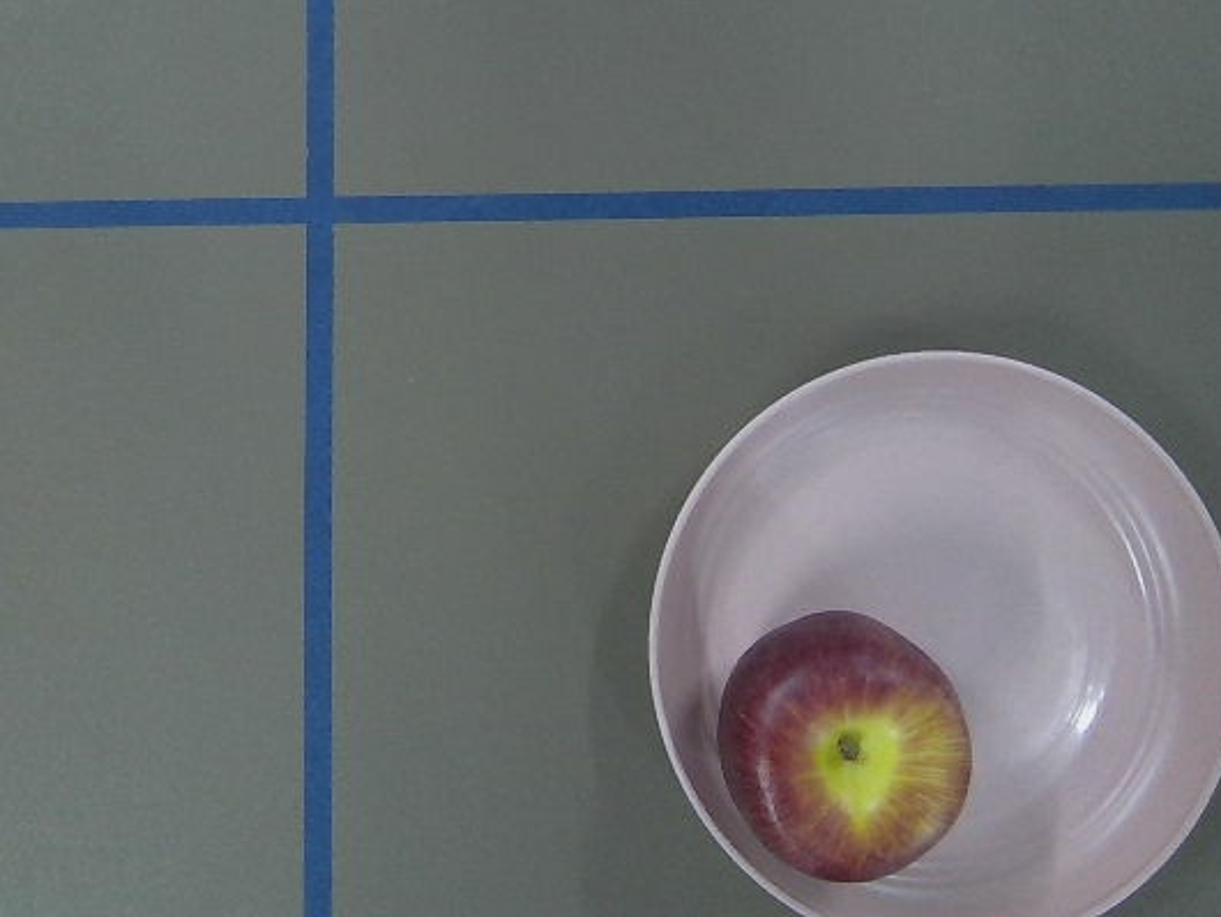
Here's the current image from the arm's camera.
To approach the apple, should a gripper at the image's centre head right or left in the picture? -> Right
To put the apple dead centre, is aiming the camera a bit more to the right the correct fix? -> Yes
